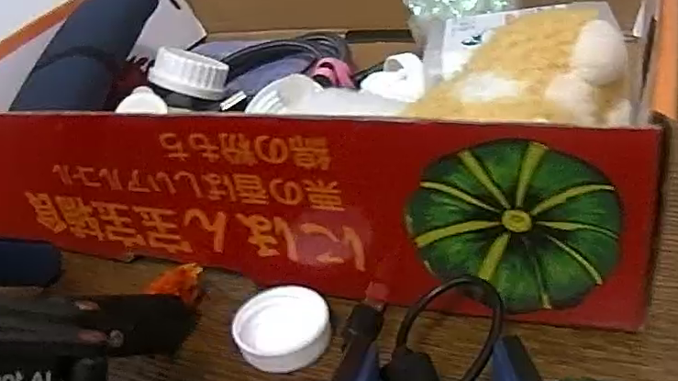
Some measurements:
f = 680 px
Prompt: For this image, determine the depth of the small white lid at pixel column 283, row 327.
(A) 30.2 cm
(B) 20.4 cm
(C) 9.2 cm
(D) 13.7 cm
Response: (B)

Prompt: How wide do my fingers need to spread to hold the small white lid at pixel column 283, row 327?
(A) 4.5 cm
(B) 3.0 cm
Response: (B)

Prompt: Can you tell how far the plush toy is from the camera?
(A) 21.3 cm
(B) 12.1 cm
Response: (A)

